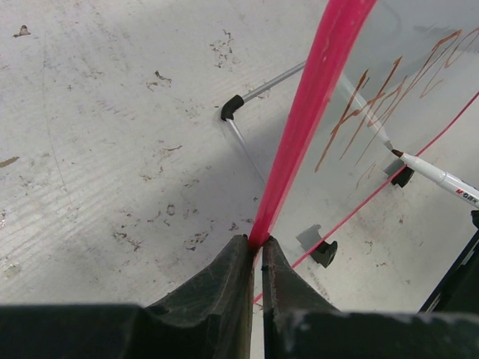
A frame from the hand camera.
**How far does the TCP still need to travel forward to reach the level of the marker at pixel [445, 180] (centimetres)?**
7.0 centimetres

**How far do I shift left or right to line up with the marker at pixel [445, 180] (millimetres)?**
113 millimetres to the right

